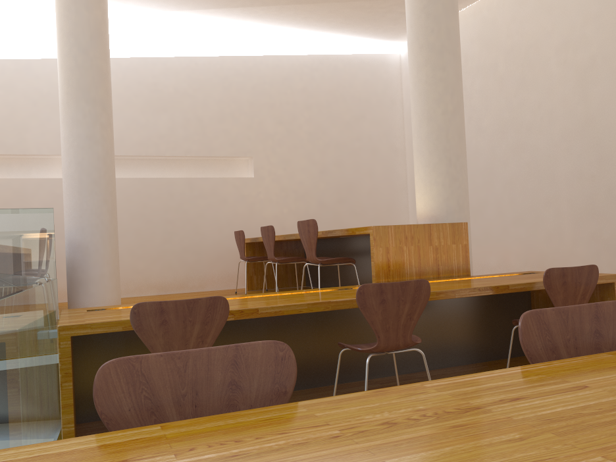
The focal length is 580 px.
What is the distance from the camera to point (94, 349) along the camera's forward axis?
10.3ft

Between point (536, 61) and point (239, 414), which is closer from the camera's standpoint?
point (239, 414)

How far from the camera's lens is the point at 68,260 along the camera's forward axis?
4.89 meters

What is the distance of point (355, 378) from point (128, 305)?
1473 mm

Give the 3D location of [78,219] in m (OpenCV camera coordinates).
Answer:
(-1.89, -0.09, 4.83)

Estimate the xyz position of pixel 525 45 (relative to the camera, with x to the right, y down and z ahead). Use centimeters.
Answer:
(223, -191, 596)

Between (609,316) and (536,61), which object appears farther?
(536,61)

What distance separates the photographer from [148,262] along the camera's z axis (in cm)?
685

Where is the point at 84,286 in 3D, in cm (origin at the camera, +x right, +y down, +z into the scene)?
(-184, 46, 482)

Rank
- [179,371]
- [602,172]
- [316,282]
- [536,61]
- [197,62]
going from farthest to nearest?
[197,62] > [316,282] > [536,61] > [602,172] > [179,371]

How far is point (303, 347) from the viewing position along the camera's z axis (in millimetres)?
3570

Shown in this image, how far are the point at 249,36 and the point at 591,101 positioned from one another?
425 centimetres

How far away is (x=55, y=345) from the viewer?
2.92 m

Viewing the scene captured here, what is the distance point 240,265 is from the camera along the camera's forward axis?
7.25 metres

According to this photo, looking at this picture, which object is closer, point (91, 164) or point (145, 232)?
point (91, 164)

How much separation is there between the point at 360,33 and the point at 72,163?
433cm

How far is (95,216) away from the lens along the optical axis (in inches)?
191

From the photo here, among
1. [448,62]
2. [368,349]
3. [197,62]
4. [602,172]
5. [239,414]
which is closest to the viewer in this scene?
[239,414]

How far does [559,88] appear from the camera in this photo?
219 inches

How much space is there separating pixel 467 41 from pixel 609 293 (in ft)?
13.6

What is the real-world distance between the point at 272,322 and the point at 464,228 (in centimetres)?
156

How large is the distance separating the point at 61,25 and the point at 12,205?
234 cm

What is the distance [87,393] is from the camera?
10.2ft
